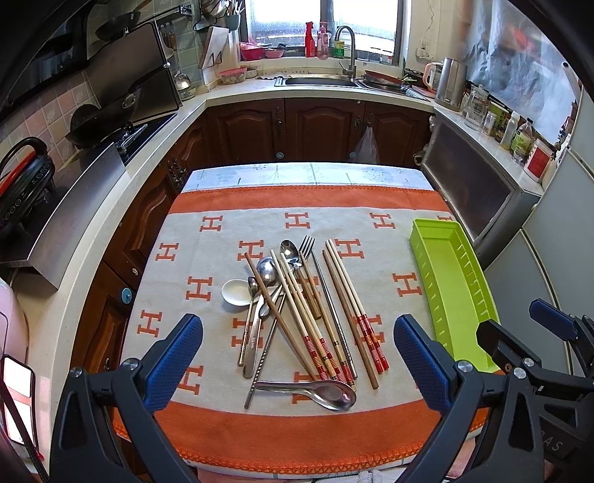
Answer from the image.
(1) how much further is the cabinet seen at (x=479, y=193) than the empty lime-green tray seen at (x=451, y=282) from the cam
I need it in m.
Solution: That's about 0.286 m.
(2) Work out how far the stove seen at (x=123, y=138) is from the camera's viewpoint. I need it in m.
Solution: Maybe 0.565 m.
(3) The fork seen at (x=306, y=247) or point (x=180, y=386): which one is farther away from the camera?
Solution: The farther one is the fork seen at (x=306, y=247).
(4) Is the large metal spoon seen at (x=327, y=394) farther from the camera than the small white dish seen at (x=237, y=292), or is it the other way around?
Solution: The small white dish is farther.
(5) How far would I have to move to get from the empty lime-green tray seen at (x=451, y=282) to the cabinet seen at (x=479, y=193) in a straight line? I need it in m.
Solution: Approximately 0.567 m.
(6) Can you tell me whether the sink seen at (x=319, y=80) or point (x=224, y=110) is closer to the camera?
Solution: Point (x=224, y=110) is closest.
